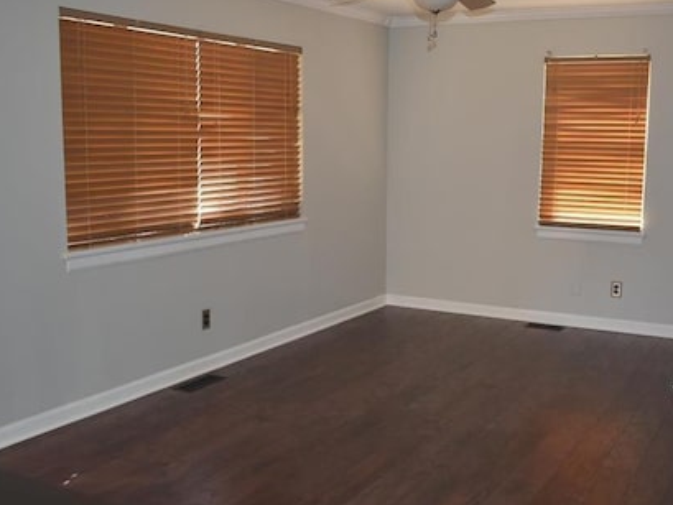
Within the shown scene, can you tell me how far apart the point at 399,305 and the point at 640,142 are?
91.1 inches

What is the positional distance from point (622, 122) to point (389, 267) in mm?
2192

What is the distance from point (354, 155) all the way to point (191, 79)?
1833mm

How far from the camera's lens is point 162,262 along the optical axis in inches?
182

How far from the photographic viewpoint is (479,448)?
3.80 meters

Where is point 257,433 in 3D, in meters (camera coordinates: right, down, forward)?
(-0.38, 0.87, 3.98)

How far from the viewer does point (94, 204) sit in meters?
4.22

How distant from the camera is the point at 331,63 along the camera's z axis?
5.92m

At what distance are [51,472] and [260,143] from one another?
2.51 m

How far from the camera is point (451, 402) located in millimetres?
4443

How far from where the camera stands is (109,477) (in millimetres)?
3497

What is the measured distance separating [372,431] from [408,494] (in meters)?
0.70

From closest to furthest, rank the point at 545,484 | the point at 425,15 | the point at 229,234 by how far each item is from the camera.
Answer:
the point at 545,484
the point at 229,234
the point at 425,15

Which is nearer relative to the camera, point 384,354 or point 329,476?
point 329,476

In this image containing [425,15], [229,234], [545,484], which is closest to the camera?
[545,484]

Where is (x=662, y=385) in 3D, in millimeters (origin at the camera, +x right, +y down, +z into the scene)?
(1900, 777, 4722)

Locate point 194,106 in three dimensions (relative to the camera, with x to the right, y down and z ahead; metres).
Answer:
(-0.80, -0.83, 4.79)

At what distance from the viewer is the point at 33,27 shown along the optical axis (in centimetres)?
382

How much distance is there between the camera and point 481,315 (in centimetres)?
649

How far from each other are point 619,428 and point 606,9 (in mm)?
3125

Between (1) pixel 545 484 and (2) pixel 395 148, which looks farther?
(2) pixel 395 148

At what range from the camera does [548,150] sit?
20.0 ft

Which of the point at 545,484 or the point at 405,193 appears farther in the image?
the point at 405,193
